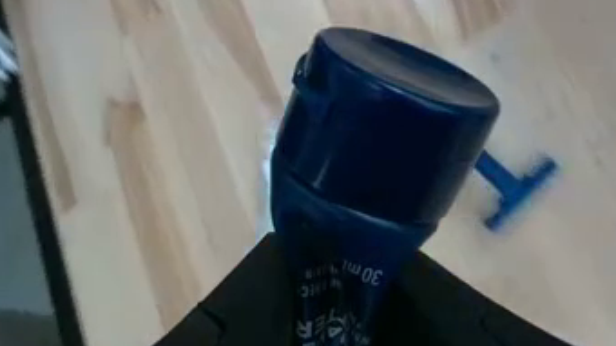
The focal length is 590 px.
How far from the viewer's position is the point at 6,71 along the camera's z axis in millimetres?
440

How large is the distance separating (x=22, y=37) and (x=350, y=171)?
438 mm

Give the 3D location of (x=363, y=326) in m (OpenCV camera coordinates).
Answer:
(0.008, 0.023, 0.087)

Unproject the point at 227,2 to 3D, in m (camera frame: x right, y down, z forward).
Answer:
(-0.049, -0.103, 0.355)

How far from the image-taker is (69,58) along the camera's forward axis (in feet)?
1.355

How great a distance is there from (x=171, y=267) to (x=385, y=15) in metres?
0.187

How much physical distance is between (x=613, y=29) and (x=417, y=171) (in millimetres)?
225

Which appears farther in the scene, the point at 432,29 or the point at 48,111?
the point at 48,111

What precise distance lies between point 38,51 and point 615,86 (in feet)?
1.238

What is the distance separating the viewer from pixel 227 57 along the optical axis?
0.350 m

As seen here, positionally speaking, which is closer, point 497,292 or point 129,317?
point 497,292

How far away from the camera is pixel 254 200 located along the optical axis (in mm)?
327

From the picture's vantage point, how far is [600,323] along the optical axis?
24.6cm

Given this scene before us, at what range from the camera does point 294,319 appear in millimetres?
87

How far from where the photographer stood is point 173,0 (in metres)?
0.375

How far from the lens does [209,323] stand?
2.81 inches

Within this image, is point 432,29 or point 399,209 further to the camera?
point 432,29

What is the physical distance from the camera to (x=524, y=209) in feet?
0.870

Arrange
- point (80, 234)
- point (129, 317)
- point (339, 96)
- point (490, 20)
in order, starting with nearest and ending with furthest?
point (339, 96), point (490, 20), point (129, 317), point (80, 234)

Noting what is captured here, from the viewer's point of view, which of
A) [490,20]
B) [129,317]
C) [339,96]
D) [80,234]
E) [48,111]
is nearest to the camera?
[339,96]

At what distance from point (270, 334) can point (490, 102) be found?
42 mm

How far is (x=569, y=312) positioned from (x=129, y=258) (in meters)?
0.246

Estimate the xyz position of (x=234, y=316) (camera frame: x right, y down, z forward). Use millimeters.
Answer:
(-9, 18, 73)
